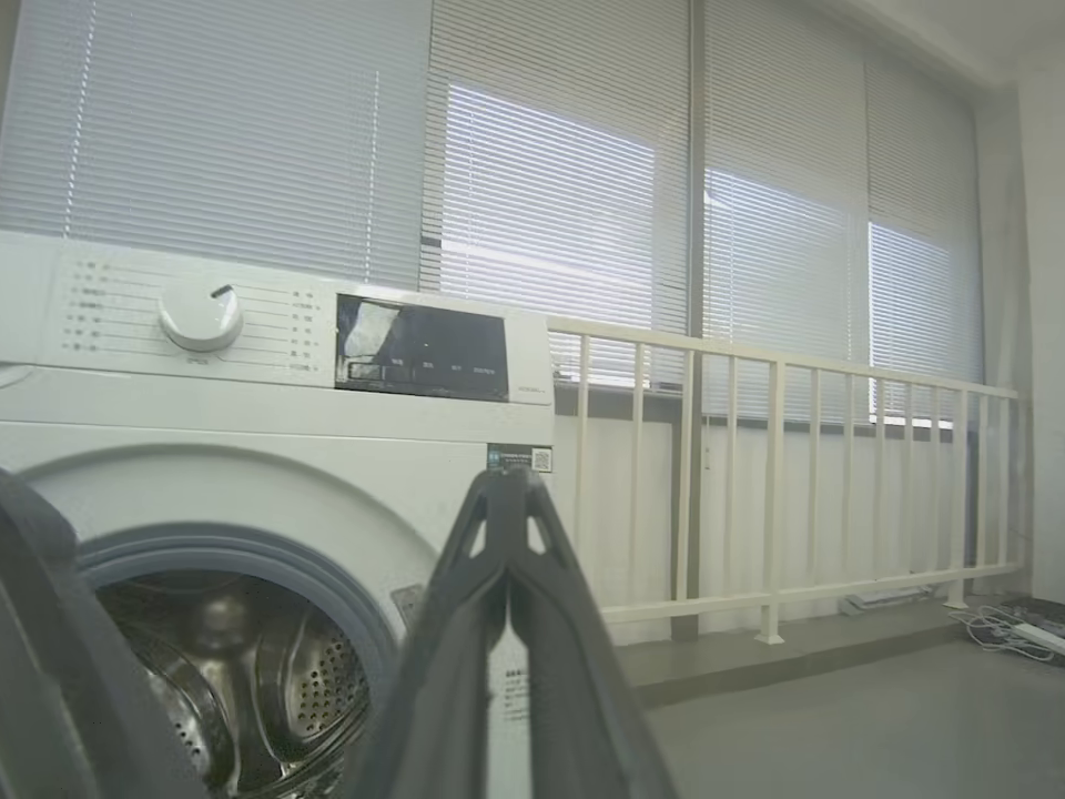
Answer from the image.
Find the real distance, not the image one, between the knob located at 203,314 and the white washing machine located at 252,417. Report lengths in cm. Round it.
8 centimetres
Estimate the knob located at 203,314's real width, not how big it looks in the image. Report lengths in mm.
I'd say 56 millimetres.
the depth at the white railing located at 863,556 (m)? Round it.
Roughly 1.68 metres.
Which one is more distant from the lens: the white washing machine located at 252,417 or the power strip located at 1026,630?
The power strip.
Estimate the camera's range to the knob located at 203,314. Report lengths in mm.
It's 383 millimetres away.
